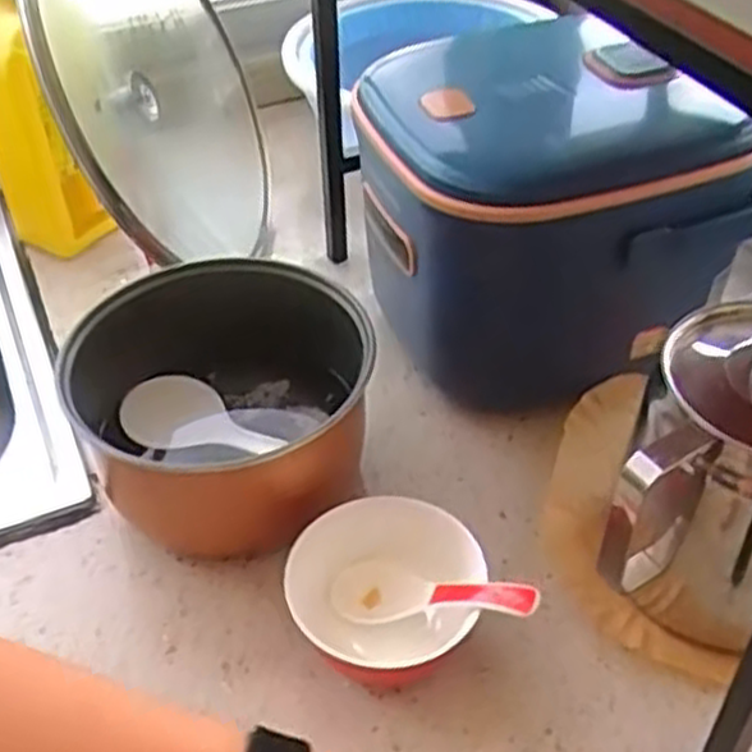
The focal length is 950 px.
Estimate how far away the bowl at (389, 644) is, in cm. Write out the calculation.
Edge pixels: (283, 579), (488, 579)
Actual span parallel to the image plane: about 11.9 cm
Apparent span = 488 - 283 = 205 px
Depth = focal length * actual span / apparent span = 950 * 11.9 / 205 = 55.1 cm
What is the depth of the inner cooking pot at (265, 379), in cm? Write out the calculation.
Edge pixels: (56, 373), (373, 373)
Actual span parallel to the image plane: about 21.3 cm
Apparent span = 373 - 56 = 317 px
Depth = focal length * actual span / apparent span = 950 * 21.3 / 317 = 63.8 cm
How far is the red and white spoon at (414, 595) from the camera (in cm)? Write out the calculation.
Edge pixels: (331, 591), (539, 592)
Actual span parallel to the image plane: about 11.9 cm
Apparent span = sqrt((539 - 331)^2 + (592 - 591)^2) = 208 px
Depth = focal length * actual span / apparent span = 950 * 11.9 / 208 = 54.4 cm
